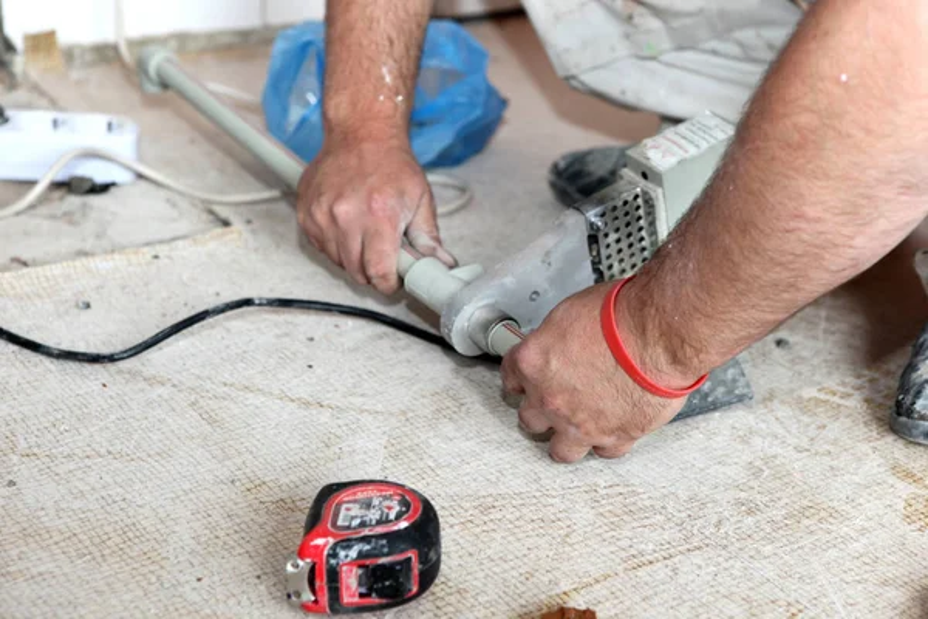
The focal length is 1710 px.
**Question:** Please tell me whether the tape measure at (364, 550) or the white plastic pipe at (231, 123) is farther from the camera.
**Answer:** Of the pair the tape measure at (364, 550) and the white plastic pipe at (231, 123), the one farther out is the white plastic pipe.

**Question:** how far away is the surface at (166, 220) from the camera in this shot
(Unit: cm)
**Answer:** From the lens, the surface at (166, 220) is about 141.0cm away.

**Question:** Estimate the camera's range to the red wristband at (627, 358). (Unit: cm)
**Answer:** Relative to the camera, the red wristband at (627, 358) sits at a depth of 105.7cm.

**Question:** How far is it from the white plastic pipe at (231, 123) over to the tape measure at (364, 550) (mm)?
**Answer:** Measured in 3D, the distance from the white plastic pipe at (231, 123) to the tape measure at (364, 550) is 559mm.

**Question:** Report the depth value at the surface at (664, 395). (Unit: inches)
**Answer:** The surface at (664, 395) appears at a camera distance of 41.8in.

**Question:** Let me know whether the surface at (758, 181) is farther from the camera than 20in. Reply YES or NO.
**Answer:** YES.

